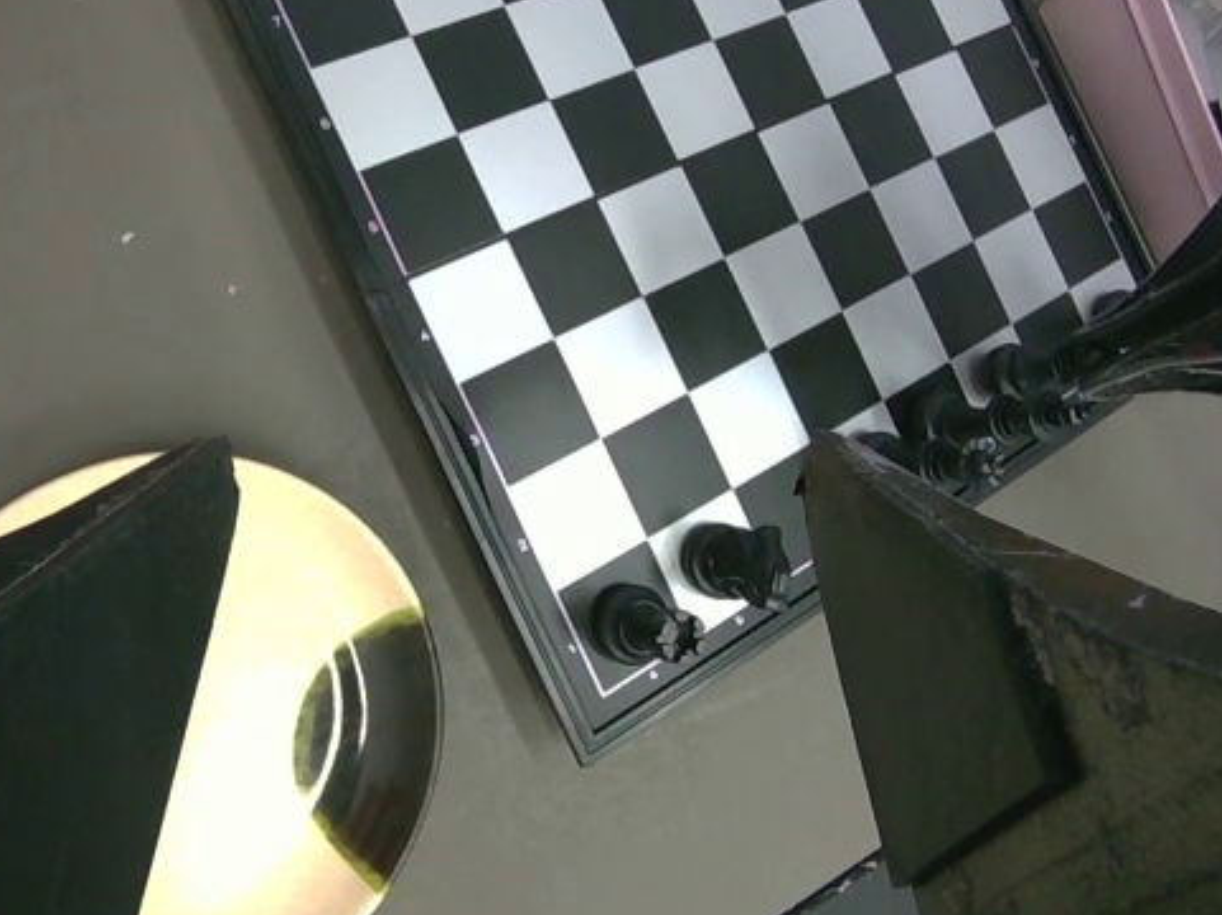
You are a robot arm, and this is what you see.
- the black chessman near (638, 626) - width: 2.2 cm.
- estimated 3D distance, the board near (644, 39) to the black chessman near (638, 626): 19.9 cm.
- nearest pick (the black chessman near (638, 626), the board): The black chessman.
